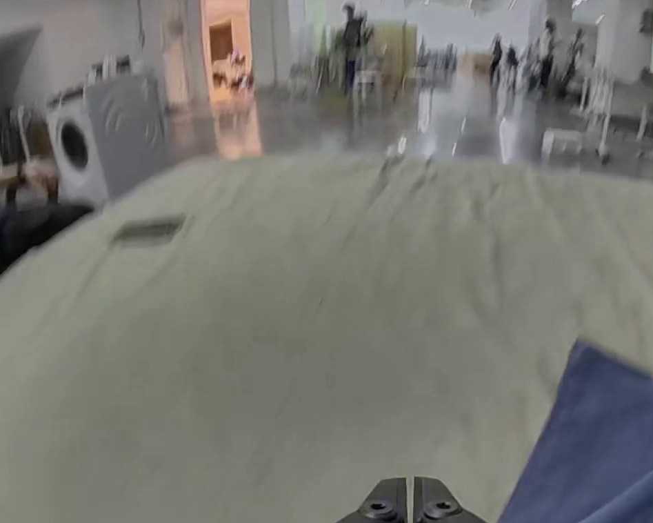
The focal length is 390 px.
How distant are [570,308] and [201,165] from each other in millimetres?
989

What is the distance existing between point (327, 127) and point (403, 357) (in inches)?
154.88

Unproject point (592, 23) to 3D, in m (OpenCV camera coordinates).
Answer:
(4.110, -4.213, 4.782)

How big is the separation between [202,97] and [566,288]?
7.884m

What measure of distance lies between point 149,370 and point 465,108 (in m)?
5.079

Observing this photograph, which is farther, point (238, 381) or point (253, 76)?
point (253, 76)

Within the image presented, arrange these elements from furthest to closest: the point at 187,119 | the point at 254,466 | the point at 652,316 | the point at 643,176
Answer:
the point at 187,119, the point at 643,176, the point at 652,316, the point at 254,466

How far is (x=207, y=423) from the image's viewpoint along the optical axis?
0.306 metres

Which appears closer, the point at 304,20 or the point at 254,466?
the point at 254,466

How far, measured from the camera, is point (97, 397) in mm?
343

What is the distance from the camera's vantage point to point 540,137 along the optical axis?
3340 millimetres

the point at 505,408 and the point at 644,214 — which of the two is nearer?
the point at 505,408

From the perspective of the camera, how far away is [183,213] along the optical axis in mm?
742

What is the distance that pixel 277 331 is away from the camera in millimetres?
401

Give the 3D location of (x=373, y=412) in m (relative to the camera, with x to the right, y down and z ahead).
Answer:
(0.035, 0.120, 0.295)

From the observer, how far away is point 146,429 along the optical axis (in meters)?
0.304

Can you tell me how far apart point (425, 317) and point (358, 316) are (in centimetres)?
7.1

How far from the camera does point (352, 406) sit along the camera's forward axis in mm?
306

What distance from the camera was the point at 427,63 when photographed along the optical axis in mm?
6199

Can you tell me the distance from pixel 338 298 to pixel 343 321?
0.043 meters

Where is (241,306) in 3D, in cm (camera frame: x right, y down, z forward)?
(-9.9, 5.0, 44.9)

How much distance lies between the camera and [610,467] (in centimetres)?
20.7

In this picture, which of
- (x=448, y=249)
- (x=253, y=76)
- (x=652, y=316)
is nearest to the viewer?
(x=652, y=316)
